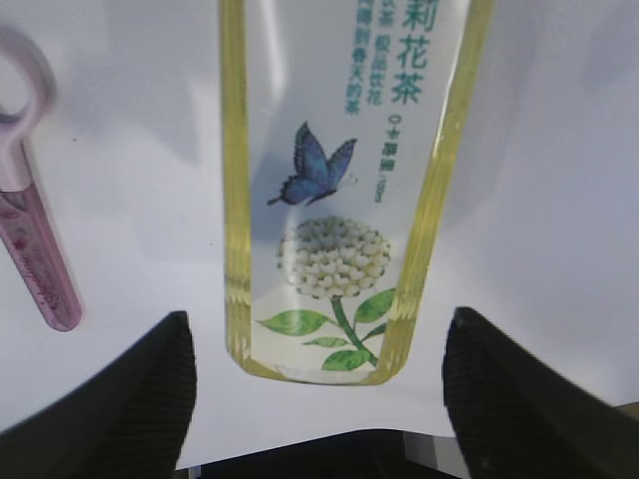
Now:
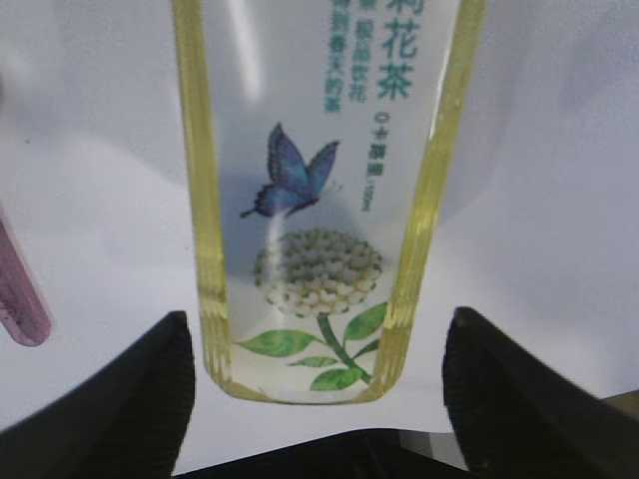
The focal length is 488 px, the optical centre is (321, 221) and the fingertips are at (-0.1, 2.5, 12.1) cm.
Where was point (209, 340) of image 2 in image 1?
[232, 324]
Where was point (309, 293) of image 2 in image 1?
[324, 276]
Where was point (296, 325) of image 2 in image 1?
[311, 306]
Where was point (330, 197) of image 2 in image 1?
[347, 188]
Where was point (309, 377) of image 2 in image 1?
[321, 357]
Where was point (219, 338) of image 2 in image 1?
[241, 322]
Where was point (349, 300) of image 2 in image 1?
[360, 285]
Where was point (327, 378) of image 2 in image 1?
[338, 359]
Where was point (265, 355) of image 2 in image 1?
[282, 334]
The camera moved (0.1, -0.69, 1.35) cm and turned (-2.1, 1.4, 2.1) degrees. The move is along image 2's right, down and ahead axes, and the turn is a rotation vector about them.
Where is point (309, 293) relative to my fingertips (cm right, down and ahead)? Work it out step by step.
In image 1: (324, 276)
Lens distortion: small
With the camera's turn undone = (324, 276) rotated by (2.1, -1.4, -2.1) degrees = (314, 258)
Shift in y = 258 - 293 = -35 px
Pixels from centre = 258 - 221 = 37 px
Depth = (focal length · move down - pixels from centre · move ahead) / shift = (488 · (-0.69) - 37 · 1.35) / (-35) = (-336.72 - 49.95) / (-35) = -386.67 / (-35) = 11.0 cm
Right of the camera = (x - centre x) · depth / focal length = (309 - 321) · 11.0 / 488 = -0.3 cm
Down from the camera = (y - centre y) · depth / focal length = (293 - 221) · 11.0 / 488 = 1.6 cm
From the fingertips = (right, down, depth) - fingertips = (-0.3, 1.6, 11.0) - (-0.1, 2.5, 12.1) = (-0.2, -0.9, -1.1) cm
Between the fingers? maybe
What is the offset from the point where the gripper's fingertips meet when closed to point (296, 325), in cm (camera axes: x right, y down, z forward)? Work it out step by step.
In image 1: (311, 306)
Lens distortion: small
With the camera's turn undone = (311, 306) rotated by (2.1, -1.4, -2.1) degrees = (302, 288)
Shift in y = 288 - 325 = -37 px
Pixels from centre = 288 - 221 = 67 px
Depth = (focal length · move down - pixels from centre · move ahead) / shift = (488 · (-0.69) - 67 · 1.35) / (-37) = (-336.72 - 90.45) / (-37) = -427.17 / (-37) = 11.5 cm
Right of the camera = (x - centre x) · depth / focal length = (296 - 321) · 11.5 / 488 = -0.6 cm
Down from the camera = (y - centre y) · depth / focal length = (325 - 221) · 11.5 / 488 = 2.5 cm
From the fingertips = (right, down, depth) - fingertips = (-0.6, 2.5, 11.5) - (-0.1, 2.5, 12.1) = (-0.5, 0.0, -0.6) cm
Between the fingers? yes
